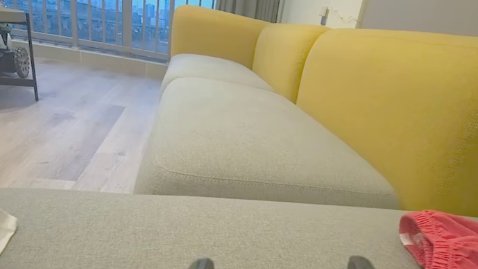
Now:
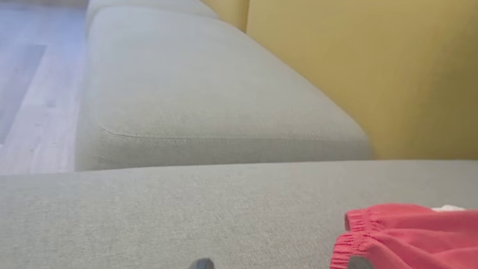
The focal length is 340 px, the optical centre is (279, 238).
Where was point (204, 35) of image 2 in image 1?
[257, 102]
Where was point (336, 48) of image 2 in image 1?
[372, 115]
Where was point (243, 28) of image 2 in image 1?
[294, 100]
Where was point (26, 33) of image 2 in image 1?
[110, 96]
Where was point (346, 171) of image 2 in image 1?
[366, 213]
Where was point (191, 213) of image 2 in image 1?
[220, 228]
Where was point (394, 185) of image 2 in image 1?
hidden
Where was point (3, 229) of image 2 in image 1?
[70, 222]
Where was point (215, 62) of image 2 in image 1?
[263, 123]
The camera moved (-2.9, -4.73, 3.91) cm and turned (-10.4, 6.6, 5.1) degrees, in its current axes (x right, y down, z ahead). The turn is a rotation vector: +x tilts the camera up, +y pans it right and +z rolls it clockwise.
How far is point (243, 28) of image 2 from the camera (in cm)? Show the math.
Match in image 1: (294, 100)
Lens distortion: small
Without the rotation = (294, 100) rotated by (10.4, -6.6, -5.1) degrees = (238, 22)
Disparity in y = 22 - 28 = -6 px, too small to triangulate
Depth by eye ≈ 147.9 cm
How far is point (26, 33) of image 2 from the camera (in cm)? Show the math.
Match in image 1: (110, 96)
Lens distortion: too large to triangulate
Depth by eye ≈ 196.0 cm
